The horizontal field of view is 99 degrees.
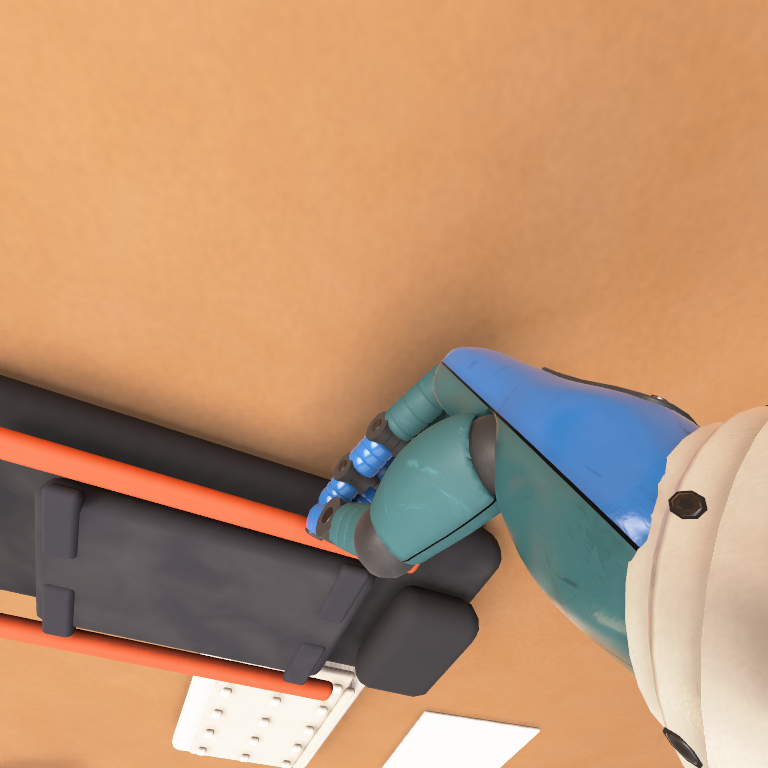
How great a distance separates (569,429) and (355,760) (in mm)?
523

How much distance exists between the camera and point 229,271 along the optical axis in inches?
6.03

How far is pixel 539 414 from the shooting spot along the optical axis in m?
0.071

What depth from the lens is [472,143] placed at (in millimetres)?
134

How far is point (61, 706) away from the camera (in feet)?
1.029

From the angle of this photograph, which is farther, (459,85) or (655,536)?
(459,85)

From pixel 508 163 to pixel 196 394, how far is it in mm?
189

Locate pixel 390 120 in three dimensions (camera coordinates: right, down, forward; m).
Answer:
(0.003, -0.105, 0.130)

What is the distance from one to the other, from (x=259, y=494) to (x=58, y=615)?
0.130 metres

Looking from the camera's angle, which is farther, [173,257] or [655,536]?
[173,257]

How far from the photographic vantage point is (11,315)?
0.160 meters

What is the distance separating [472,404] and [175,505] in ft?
0.463

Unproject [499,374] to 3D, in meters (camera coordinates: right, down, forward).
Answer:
(0.034, -0.003, 0.095)

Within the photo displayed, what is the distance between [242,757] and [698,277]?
513mm

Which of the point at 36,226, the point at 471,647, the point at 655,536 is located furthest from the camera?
the point at 471,647

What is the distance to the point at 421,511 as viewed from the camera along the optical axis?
8.6 cm

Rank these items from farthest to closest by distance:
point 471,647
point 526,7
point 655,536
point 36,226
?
1. point 471,647
2. point 36,226
3. point 526,7
4. point 655,536

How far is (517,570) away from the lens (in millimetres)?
241

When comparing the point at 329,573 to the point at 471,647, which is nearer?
the point at 329,573

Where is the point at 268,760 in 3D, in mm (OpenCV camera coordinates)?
(-112, 364, 315)

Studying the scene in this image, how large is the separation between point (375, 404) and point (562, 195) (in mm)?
131

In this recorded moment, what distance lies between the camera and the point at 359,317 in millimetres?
163

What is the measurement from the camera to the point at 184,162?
135 millimetres
